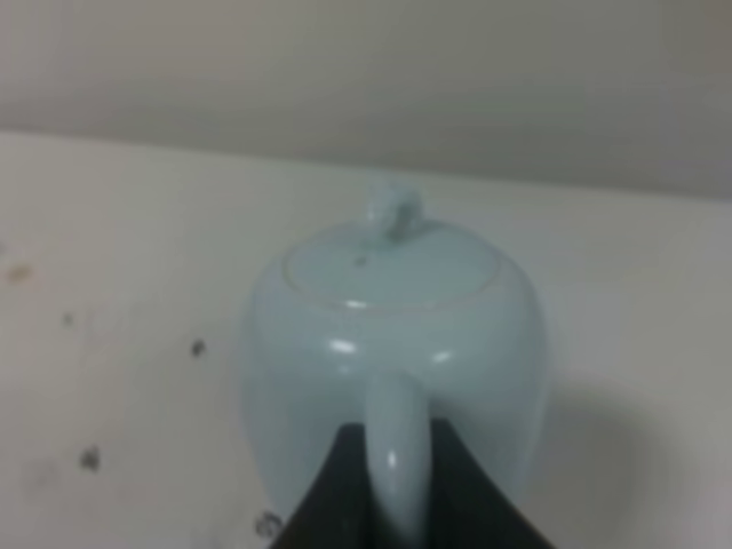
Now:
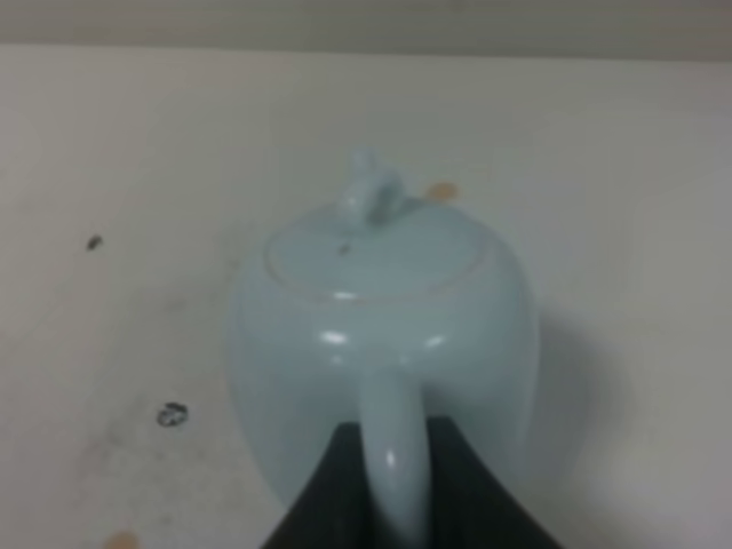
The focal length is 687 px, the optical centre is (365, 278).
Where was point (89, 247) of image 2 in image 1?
[193, 352]
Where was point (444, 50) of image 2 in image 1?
[516, 168]
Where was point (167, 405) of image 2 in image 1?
[264, 516]
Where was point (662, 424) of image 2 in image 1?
out of view
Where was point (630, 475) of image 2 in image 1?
out of view
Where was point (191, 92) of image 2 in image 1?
[282, 198]
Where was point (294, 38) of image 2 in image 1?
[375, 147]
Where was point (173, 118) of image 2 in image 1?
[266, 224]
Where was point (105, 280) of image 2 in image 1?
[208, 387]
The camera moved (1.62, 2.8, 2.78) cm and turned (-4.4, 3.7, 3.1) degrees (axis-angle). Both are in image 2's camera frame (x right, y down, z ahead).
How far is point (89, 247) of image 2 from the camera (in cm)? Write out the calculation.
Same point in image 1: (193, 352)
Lens distortion: small
With the camera's turn undone = (193, 352) rotated by (4.4, -3.7, -3.1) degrees = (149, 310)
Parallax in y = 310 - 247 = 63 px
Pixels from centre = 310 - 278 = 32 px
Depth = (focal length · move down - pixels from centre · move ahead) / parallax = (687 · 2.8 - 32 · 2.78) / 63 = (1923.6 - 88.96) / 63 = 1834.64 / 63 = 29.1 cm
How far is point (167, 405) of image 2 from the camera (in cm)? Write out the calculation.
Same point in image 1: (264, 516)
Lens distortion: small
With the camera's turn undone = (264, 516) rotated by (4.4, -3.7, -3.1) degrees = (233, 467)
Parallax in x = 233 - 167 = 66 px
Pixels from centre = 233 - 365 = -132 px
Depth = (focal length · move right - pixels from centre · move ahead) / parallax = (687 · 1.62 - (-132) · 2.78) / 66 = (1112.94 - (-366.96)) / 66 = 1479.9 / 66 = 22.4 cm
